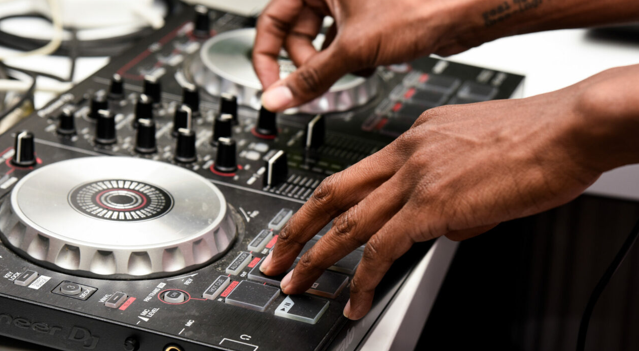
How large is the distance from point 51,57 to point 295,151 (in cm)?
53

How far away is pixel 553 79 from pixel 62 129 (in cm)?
71

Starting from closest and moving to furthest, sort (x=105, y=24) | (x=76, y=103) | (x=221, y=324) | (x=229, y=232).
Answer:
(x=221, y=324) → (x=229, y=232) → (x=76, y=103) → (x=105, y=24)

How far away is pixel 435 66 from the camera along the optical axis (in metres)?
1.08

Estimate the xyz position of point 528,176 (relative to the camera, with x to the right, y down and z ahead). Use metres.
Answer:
(0.14, 0.00, 0.50)

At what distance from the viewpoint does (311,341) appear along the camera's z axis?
0.54m

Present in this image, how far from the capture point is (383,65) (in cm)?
92

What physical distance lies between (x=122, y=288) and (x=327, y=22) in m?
0.87

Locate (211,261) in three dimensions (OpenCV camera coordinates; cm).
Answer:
(-9, 7, 62)

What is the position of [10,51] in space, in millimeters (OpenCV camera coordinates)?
(-462, -186, 1162)

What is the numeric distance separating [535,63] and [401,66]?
282 millimetres

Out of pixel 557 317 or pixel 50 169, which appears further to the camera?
pixel 557 317

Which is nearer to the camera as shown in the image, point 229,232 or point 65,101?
point 229,232

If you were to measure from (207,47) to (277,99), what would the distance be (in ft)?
0.63

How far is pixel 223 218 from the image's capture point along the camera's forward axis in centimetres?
64

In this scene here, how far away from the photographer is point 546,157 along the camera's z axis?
1.62 feet

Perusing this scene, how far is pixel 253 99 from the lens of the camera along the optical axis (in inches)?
36.0

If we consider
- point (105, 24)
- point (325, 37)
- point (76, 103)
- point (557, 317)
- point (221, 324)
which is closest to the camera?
point (221, 324)

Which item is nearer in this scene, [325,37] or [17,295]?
[17,295]

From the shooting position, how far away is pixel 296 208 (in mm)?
708

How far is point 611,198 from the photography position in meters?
1.10

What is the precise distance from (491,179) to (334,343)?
0.53ft

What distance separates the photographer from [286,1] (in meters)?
0.98
